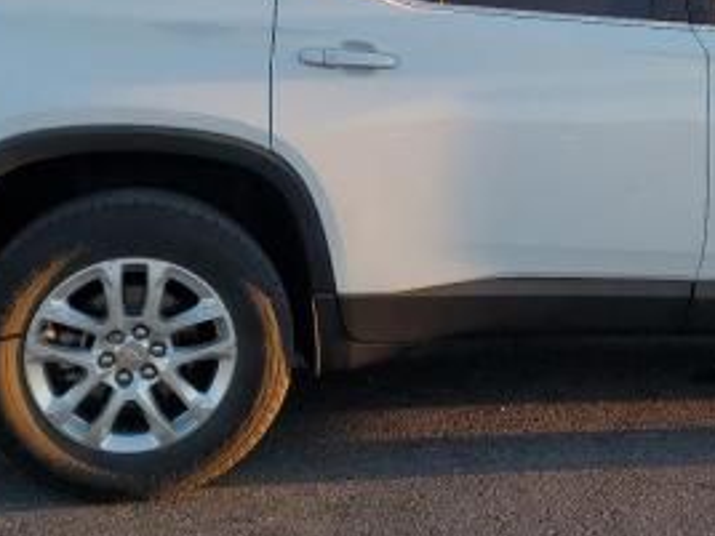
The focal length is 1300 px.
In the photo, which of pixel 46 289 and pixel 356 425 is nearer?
pixel 46 289

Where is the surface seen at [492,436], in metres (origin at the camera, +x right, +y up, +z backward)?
(0.43, -0.54, -4.19)

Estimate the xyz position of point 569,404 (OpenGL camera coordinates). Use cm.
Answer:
(73, -47, -444)

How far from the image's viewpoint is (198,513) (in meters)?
3.71

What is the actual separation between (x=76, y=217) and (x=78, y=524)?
0.82 meters

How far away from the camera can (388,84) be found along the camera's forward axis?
361cm

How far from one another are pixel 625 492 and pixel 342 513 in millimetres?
814

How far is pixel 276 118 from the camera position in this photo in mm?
3597

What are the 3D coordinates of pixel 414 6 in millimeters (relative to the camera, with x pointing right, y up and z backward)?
(162, 741, -3650)

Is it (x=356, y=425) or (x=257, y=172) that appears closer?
(x=257, y=172)

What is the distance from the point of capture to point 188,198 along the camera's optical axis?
12.3 feet

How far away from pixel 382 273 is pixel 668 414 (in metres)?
1.21

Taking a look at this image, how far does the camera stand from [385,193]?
3.68 meters

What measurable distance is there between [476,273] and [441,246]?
0.14 metres

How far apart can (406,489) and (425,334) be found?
448 millimetres

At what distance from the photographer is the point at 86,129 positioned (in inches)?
140

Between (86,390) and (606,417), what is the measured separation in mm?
1683

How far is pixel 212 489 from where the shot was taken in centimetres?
385

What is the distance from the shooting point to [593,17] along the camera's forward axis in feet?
12.1

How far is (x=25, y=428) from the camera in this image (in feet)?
12.2
